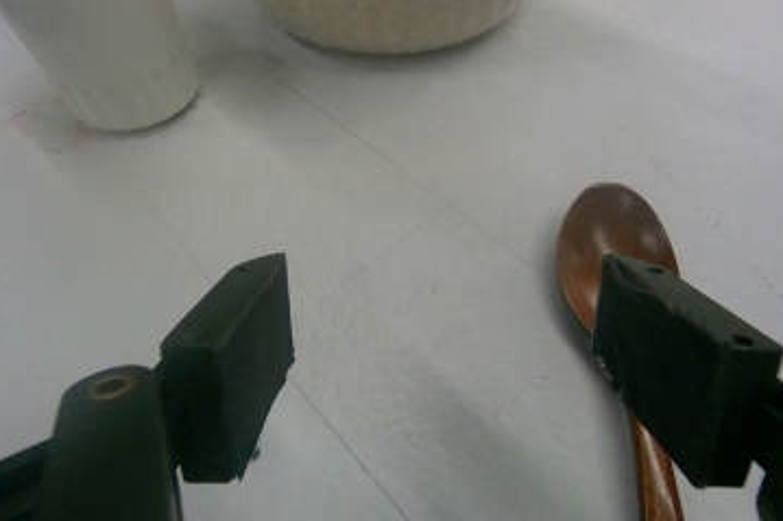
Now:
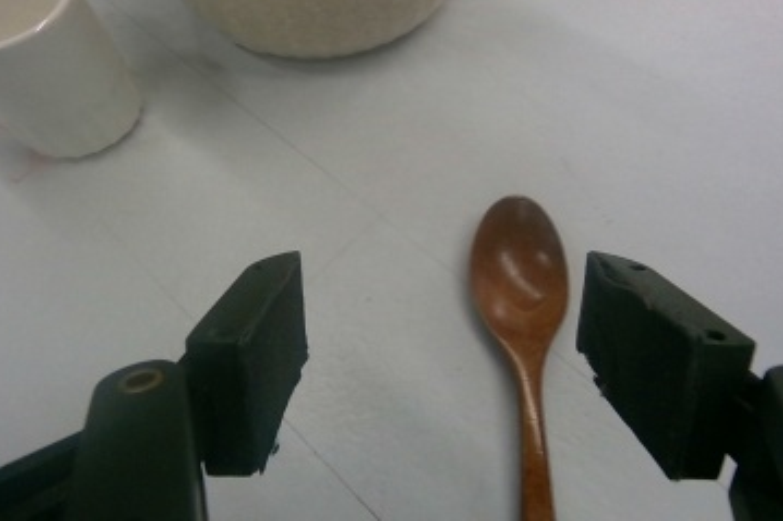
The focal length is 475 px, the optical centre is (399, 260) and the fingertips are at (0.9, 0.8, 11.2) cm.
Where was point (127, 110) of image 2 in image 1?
[182, 88]
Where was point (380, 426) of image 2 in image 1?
[446, 439]
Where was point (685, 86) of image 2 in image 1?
out of view
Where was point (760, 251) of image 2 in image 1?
out of view
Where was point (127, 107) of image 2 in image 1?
[183, 86]
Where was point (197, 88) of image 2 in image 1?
[256, 78]
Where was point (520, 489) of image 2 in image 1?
out of view
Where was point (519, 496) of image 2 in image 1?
out of view
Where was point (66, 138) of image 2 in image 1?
[116, 105]
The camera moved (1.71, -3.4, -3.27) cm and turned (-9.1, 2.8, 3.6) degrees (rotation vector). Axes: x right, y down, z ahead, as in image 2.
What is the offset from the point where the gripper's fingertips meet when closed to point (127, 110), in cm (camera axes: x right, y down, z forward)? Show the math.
In image 1: (182, 88)
Lens distortion: small
Corrected for the turn = (182, 88) rotated by (9.1, -2.8, -3.6) degrees = (122, 7)
Shift in y = 7 - 110 = -103 px
Pixels from centre = 7 - 260 = -253 px
Depth = (focal length * move down - pixels from centre * move ahead) / shift = (475 * (-3.4) - (-253) * (-3.27)) / (-103) = (-1615 - 827.31) / (-103) = -2442.31 / (-103) = 23.7 cm
Right of the camera ≈ -13.7 cm
Down from the camera ≈ -7.6 cm
Offset = (right, down, depth) - fingertips = (-13.7, -7.6, 23.7) - (0.9, 0.8, 11.2) = (-14.6, -8.4, 12.5) cm
Would the fingertips close on that exact spot? no
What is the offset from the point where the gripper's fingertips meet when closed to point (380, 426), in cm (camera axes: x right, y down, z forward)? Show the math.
In image 1: (446, 439)
Lens distortion: small
Corrected for the turn = (446, 439) rotated by (9.1, -2.8, -3.6) degrees = (429, 354)
Shift in y = 354 - 426 = -72 px
Pixels from centre = 354 - 260 = 94 px
Depth = (focal length * move down - pixels from centre * move ahead) / shift = (475 * (-3.4) - 94 * (-3.27)) / (-72) = (-1615 - (-307.38)) / (-72) = -1307.62 / (-72) = 18.2 cm
Right of the camera = (x - centre x) * depth / focal length = (380 - 399) * 18.2 / 475 = -0.7 cm
Down from the camera = (y - centre y) * depth / focal length = (426 - 260) * 18.2 / 475 = 6.4 cm
Offset = (right, down, depth) - fingertips = (-0.7, 6.4, 18.2) - (0.9, 0.8, 11.2) = (-1.6, 5.6, 7.0) cm
Would the fingertips close on that exact spot? no
